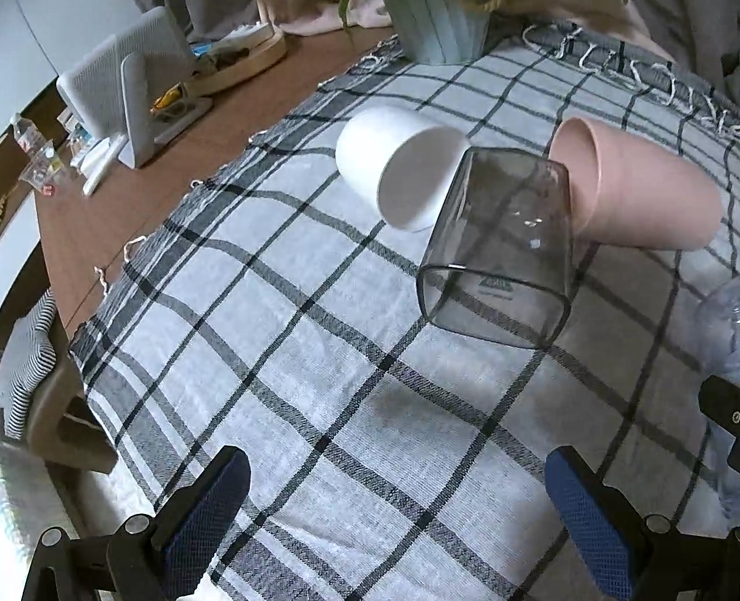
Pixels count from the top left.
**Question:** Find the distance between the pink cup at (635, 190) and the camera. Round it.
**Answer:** About 14 centimetres

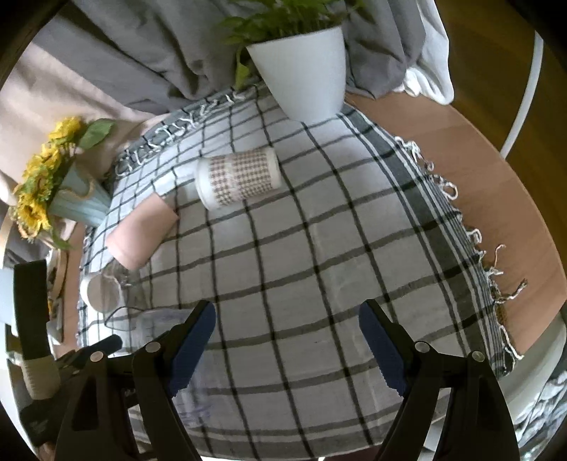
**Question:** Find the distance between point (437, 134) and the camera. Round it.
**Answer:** About 25 centimetres

